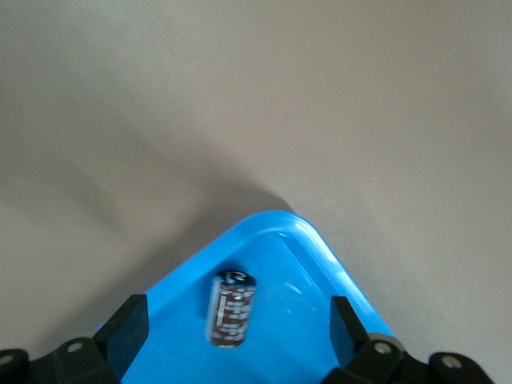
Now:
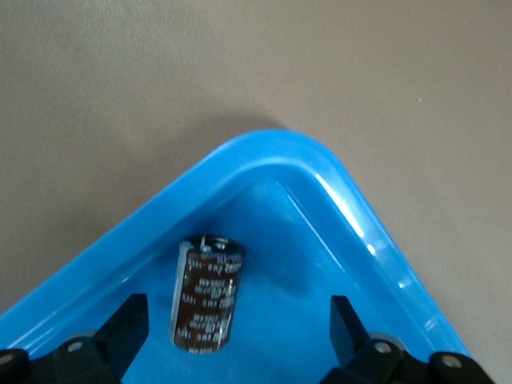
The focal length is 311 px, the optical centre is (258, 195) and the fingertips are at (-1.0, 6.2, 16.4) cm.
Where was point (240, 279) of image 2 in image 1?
[253, 301]
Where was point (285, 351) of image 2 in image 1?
[285, 349]
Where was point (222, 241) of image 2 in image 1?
[242, 275]
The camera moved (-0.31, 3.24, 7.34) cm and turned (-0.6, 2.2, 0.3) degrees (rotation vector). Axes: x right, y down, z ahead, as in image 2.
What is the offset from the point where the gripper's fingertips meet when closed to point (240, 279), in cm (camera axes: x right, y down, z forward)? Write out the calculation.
Same point in image 1: (253, 301)
Lens distortion: small
With the camera's turn undone = (253, 301) rotated by (0.6, -2.2, -0.3) degrees = (242, 298)
Parallax in y = 298 - 279 = 19 px
Pixels from centre = 298 - 195 = 103 px
Depth = (focal length × move down - pixels from centre × move ahead) / parallax = (311 × 3.24 - 103 × 7.34) / 19 = (1007.64 - 756.02) / 19 = 251.62 / 19 = 13.2 cm
Right of the camera = (x - centre x) × depth / focal length = (240 - 258) × 13.2 / 311 = -0.8 cm
Down from the camera = (y - centre y) × depth / focal length = (279 - 195) × 13.2 / 311 = 3.6 cm
Offset = (right, down, depth) - fingertips = (-0.8, 3.6, 13.2) - (-1.0, 6.2, 16.4) = (0.2, -2.6, -3.2) cm
Is that point where the fingertips would close? no
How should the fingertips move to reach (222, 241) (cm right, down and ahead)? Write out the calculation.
Same point in image 1: (242, 275)
Lens distortion: small
With the camera's turn undone = (242, 275) rotated by (0.6, -2.2, -0.3) degrees = (230, 272)
Parallax in y = 272 - 241 = 31 px
Pixels from centre = 272 - 195 = 77 px
Depth = (focal length × move down - pixels from centre × move ahead) / parallax = (311 × 3.24 - 77 × 7.34) / 31 = (1007.64 - 565.18) / 31 = 442.46 / 31 = 14.3 cm
Right of the camera = (x - centre x) × depth / focal length = (222 - 258) × 14.3 / 311 = -1.7 cm
Down from the camera = (y - centre y) × depth / focal length = (241 - 195) × 14.3 / 311 = 2.1 cm
Offset = (right, down, depth) - fingertips = (-1.7, 2.1, 14.3) - (-1.0, 6.2, 16.4) = (-0.7, -4.1, -2.1) cm
Is that point where the fingertips would close? no
